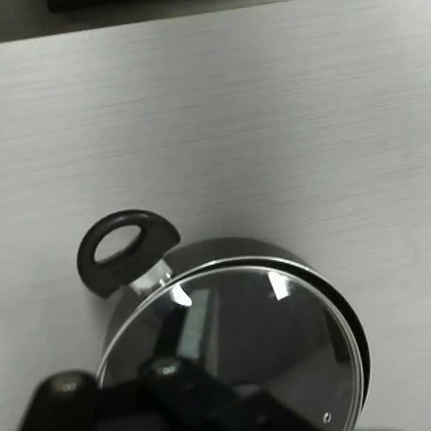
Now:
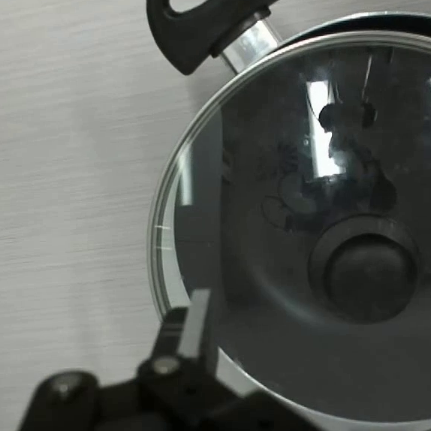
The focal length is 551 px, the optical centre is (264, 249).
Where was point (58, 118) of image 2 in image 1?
out of view
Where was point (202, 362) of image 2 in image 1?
on the gripper
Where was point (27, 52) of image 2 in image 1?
out of view
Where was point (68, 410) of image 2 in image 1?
on the gripper
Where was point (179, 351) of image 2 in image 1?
on the gripper
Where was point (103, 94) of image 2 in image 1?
[7, 285]
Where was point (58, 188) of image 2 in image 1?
out of view
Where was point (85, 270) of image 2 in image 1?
out of view
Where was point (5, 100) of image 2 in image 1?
out of view
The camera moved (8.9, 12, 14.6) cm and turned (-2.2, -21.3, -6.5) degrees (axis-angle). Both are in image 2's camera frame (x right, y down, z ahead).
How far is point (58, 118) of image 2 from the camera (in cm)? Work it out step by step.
In image 1: out of view, so can't triangulate
Depth: about 45.3 cm
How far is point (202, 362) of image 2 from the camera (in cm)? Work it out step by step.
In image 1: it moves with the camera, so can't triangulate
Depth: about 12.1 cm
